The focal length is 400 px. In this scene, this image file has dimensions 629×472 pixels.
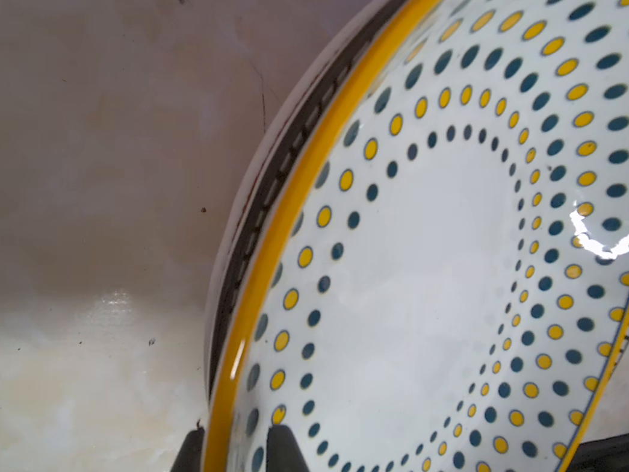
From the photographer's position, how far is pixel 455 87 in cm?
14.1

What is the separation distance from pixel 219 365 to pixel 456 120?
0.115m

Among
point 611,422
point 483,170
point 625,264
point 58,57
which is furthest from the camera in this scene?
point 611,422

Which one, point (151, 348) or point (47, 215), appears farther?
point (151, 348)

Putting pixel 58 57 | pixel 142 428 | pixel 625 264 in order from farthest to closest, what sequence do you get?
1. pixel 625 264
2. pixel 142 428
3. pixel 58 57

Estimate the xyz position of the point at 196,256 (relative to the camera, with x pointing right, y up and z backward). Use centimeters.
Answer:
(-4.2, -0.7, -13.6)

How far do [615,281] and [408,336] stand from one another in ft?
0.320

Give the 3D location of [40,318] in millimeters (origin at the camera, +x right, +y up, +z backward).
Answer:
(-86, -24, -114)

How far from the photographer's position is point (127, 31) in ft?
0.345

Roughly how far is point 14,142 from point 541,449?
0.782ft

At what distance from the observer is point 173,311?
0.452 feet

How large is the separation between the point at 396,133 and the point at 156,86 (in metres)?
0.077

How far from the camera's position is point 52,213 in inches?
4.22

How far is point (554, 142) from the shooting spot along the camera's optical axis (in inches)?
6.98

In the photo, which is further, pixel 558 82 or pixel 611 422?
pixel 611 422

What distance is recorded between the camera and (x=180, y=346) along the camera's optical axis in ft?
0.470

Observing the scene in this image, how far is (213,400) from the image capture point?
0.074 meters

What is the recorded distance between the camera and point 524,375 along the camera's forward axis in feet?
0.697

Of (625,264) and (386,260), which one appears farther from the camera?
(625,264)

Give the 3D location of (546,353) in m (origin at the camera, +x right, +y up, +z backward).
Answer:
(0.103, -0.050, -0.212)

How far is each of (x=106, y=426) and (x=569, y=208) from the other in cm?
20.5

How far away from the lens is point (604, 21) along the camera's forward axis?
5.51 inches
